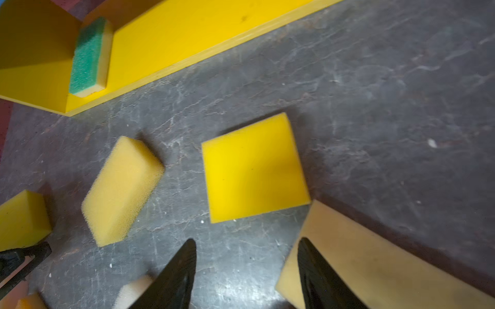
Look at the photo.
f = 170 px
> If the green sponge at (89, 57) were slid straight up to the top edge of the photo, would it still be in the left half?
yes
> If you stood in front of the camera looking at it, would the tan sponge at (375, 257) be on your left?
yes
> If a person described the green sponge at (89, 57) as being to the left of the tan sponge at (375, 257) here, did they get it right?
yes
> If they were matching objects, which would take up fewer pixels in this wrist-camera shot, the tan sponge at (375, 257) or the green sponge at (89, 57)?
the green sponge
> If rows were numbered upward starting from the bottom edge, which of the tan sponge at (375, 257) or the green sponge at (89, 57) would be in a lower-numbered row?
the tan sponge
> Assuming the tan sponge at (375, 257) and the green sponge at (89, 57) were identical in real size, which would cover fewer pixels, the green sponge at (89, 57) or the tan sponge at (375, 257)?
the green sponge
